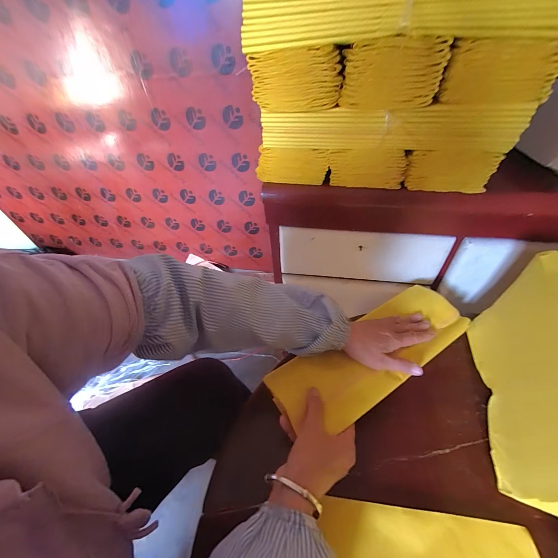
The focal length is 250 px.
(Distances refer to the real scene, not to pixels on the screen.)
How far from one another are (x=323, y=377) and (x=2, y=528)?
0.31m

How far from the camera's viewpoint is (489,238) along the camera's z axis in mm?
455

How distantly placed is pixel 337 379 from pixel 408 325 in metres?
0.17

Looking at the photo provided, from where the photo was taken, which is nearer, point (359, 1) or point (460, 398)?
point (359, 1)

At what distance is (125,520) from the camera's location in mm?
235

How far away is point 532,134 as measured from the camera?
36.9cm

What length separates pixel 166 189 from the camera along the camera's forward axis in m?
1.09

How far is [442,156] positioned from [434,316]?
0.871 ft

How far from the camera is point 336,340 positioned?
1.145 ft

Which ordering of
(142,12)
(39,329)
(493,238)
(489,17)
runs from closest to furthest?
(39,329) < (489,17) < (493,238) < (142,12)

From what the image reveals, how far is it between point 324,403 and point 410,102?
1.367ft

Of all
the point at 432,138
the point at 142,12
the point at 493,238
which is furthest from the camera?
the point at 142,12

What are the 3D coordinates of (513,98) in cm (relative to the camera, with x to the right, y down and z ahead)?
(29.1, -22.4, 31.1)

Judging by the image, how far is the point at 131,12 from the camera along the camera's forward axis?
27.18 inches

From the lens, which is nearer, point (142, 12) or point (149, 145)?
point (142, 12)

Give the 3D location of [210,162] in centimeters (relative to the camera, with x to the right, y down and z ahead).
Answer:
(-26.4, -44.7, 95.9)

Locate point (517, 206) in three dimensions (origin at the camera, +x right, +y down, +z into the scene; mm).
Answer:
(376, -114, 394)

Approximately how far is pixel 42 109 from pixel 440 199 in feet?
4.47

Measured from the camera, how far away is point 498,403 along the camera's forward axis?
351mm

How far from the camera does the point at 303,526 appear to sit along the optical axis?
225 mm

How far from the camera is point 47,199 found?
1.25 metres

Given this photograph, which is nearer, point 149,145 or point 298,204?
point 298,204

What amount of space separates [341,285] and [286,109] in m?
0.38
